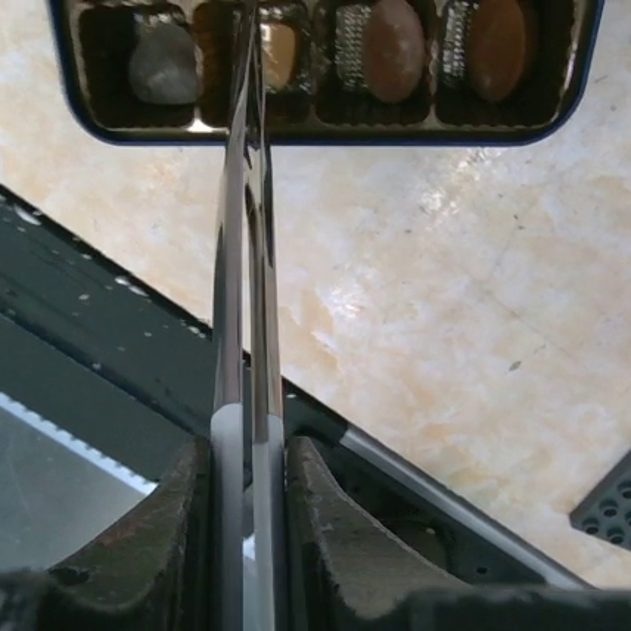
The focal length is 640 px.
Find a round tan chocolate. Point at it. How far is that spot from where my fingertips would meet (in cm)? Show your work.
Where the fingertips would meet: pixel (256, 446), depth ≈ 14.9 cm
Round tan chocolate: pixel (391, 30), depth ≈ 23.5 cm
Forward = object depth - fingertip depth = 23.5 - 14.9 = 8.6 cm
Right of the fingertips ≈ 4.8 cm
Down from the fingertips ≈ -14.2 cm
Straight-line distance = √(forward² + right² + down²) = √(8.6² + 4.8² + (-14.2)²) = 17.3 cm
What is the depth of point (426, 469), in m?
0.38
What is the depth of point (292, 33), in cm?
25.3
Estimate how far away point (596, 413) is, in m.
0.34
